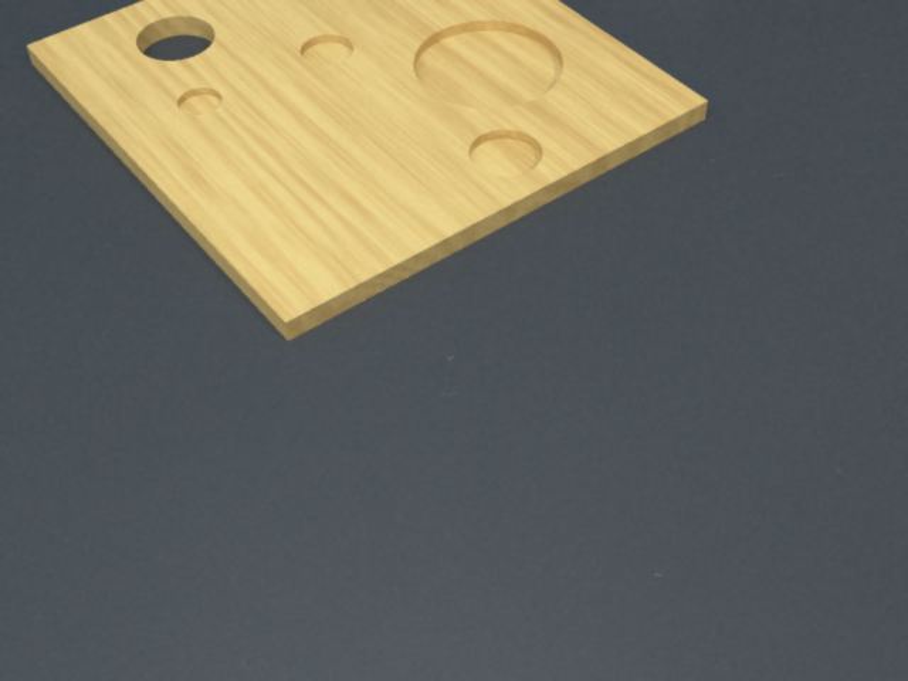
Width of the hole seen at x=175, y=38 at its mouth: 2.9 cm
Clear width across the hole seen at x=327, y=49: 2.0 cm
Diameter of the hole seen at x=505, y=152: 2.5 cm
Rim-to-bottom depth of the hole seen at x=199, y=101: 0.3 cm
